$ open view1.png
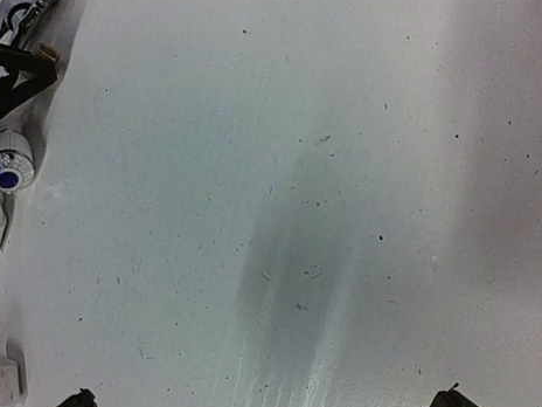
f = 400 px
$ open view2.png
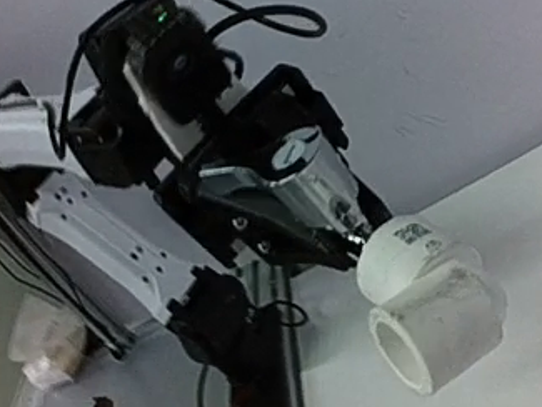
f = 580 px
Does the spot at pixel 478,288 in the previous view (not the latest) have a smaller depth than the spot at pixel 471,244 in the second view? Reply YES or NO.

YES

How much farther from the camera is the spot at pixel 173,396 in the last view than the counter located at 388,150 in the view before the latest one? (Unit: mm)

600 millimeters

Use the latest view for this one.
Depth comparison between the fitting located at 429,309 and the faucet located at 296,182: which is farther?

the faucet

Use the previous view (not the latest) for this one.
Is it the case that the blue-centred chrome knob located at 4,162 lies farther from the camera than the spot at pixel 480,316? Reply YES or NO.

YES

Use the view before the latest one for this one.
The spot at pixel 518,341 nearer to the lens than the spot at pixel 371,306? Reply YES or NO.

YES

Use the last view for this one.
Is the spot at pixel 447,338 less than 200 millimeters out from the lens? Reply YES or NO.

YES

